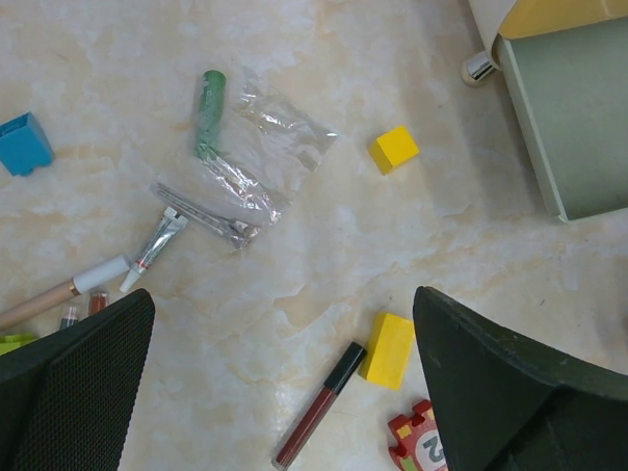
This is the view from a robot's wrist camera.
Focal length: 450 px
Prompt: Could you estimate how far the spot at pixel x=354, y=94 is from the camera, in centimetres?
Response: approx. 37.3cm

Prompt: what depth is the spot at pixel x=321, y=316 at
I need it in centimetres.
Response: approx. 34.1cm

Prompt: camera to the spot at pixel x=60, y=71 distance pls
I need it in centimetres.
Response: approx. 34.5cm

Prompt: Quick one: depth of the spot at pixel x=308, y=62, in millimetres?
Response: approx. 372mm

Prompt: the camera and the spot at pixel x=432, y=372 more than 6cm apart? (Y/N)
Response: Y

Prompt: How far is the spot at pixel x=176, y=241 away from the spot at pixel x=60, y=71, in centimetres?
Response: approx. 16.8cm

